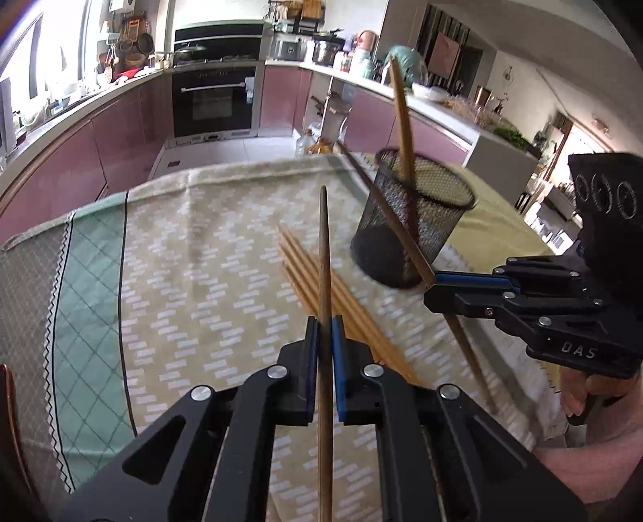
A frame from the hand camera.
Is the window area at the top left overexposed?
Yes, the window area at the top left is washed out by bright light.

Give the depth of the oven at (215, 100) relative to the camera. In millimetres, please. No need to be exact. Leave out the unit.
1718

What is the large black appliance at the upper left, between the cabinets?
An oven

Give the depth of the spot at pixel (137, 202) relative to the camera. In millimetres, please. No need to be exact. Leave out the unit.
217

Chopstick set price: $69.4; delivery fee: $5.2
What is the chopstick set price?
The chopstick set price is $69.4.

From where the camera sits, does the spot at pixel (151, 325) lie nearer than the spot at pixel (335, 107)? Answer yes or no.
yes

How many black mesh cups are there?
There is one black mesh cup.

